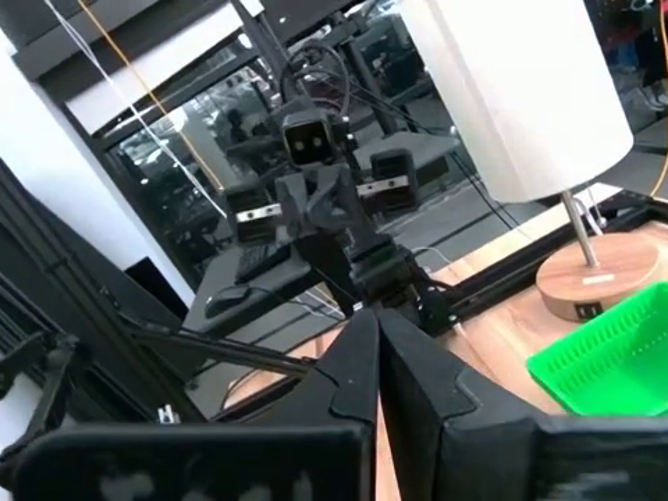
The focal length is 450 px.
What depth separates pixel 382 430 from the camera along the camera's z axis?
537mm

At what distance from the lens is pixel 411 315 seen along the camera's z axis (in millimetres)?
630

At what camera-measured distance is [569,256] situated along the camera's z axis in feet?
1.917

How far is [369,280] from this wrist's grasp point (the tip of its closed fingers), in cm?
49.5

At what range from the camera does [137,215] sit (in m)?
3.484

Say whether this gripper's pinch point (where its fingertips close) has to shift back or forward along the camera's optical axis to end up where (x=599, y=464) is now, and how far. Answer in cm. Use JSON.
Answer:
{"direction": "back", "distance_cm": 7.5}

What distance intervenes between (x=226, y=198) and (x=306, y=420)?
0.413 metres

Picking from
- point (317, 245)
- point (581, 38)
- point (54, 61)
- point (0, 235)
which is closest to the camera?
point (581, 38)

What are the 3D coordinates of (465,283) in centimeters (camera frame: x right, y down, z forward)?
(20.4, 5.0, 69.3)

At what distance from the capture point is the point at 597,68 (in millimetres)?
427

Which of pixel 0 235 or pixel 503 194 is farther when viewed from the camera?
pixel 0 235

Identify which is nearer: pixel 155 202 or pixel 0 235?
pixel 0 235

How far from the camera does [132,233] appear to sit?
338.9cm

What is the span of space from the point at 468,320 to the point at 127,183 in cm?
338.9

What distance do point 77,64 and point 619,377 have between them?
12.191 ft

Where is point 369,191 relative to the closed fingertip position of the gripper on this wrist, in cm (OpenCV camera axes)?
(2.5, -7.7, 33.5)

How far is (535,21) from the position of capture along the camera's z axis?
1.307ft

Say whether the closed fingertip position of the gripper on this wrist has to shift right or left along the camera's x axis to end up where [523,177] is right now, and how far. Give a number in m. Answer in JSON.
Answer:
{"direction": "right", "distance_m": 0.184}

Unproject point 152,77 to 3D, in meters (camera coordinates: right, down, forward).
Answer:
(-1.322, -1.262, 3.241)

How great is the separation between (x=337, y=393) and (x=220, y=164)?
11.822 feet

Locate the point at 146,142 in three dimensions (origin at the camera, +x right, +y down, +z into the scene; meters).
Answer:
(-1.422, -0.820, 3.389)

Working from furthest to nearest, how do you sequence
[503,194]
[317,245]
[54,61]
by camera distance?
[54,61] > [317,245] > [503,194]

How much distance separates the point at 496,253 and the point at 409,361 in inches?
28.26

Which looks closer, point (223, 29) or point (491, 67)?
point (491, 67)

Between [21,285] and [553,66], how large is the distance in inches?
110.45

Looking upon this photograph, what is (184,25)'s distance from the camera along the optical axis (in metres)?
3.170

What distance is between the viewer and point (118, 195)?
3.353m
